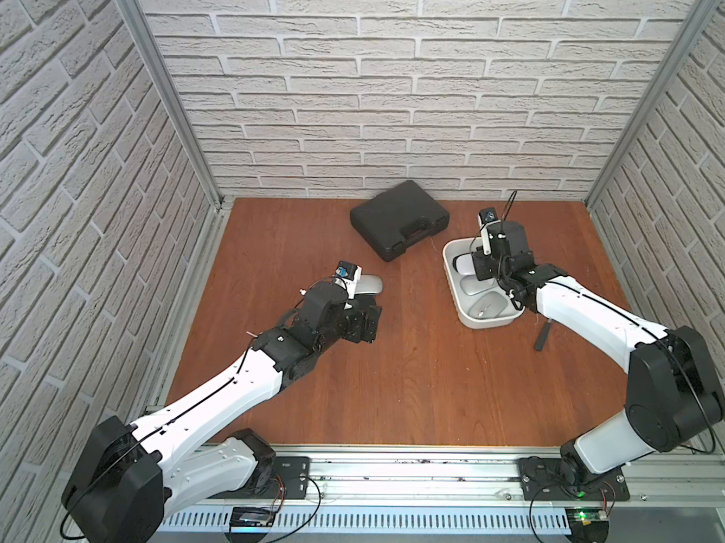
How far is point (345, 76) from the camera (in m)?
0.96
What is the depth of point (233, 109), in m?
1.03
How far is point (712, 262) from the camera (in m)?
0.80
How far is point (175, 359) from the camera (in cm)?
92.6
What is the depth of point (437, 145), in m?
1.12
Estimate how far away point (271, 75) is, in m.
0.96
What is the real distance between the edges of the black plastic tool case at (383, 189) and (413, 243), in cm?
20.2
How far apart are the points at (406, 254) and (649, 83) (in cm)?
73.5
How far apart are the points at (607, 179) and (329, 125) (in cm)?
82.4
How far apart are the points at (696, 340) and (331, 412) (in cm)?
66.0
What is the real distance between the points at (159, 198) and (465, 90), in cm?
80.2
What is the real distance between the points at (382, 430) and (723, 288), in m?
0.74
